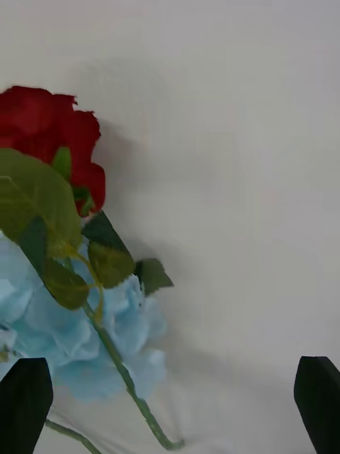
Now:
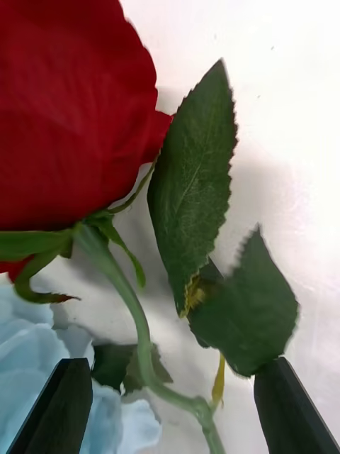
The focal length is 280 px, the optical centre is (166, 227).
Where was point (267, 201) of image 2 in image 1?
[226, 167]
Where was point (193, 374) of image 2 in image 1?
[185, 282]
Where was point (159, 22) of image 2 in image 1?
[161, 63]
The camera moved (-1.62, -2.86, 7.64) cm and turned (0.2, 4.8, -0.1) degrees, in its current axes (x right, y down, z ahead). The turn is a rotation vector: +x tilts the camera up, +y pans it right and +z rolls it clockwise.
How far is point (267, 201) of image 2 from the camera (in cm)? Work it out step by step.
In image 1: (226, 167)
Lens distortion: small
Corrected for the turn = (226, 167) rotated by (-0.2, -4.8, 0.1) degrees = (202, 169)
Parallax in x = 202 - 267 = -65 px
Pixels from centre = 202 - 166 = 36 px
Depth = (focal length · move right - pixels from centre · move ahead) / parallax = (280 · (-1.62) - 36 · 7.64) / (-65) = (-453.6 - 275.04) / (-65) = -728.64 / (-65) = 11.2 cm
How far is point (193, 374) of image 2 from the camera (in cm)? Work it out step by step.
In image 1: (185, 282)
Lens distortion: small
Corrected for the turn = (185, 282) rotated by (-0.2, -4.8, 0.1) degrees = (161, 283)
Parallax in y = 283 - 374 = -91 px
Pixels from centre = 283 - 227 = 56 px
Depth = (focal length · move down - pixels from centre · move ahead) / parallax = (280 · (-2.86) - 56 · 7.64) / (-91) = (-800.8 - 427.84) / (-91) = -1228.64 / (-91) = 13.5 cm
